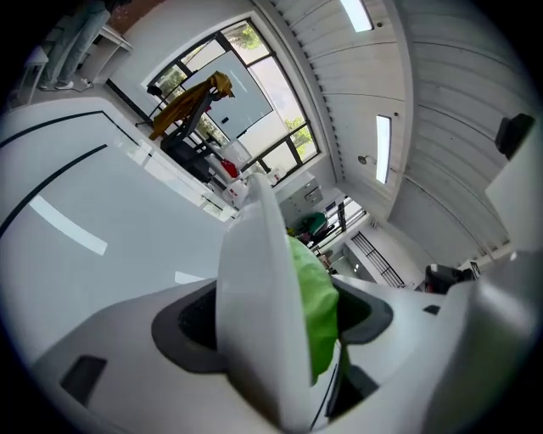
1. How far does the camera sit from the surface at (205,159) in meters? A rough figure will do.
Around 1.4 meters
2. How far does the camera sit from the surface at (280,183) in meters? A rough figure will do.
Around 3.4 meters
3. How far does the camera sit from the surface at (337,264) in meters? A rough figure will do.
Around 6.1 meters
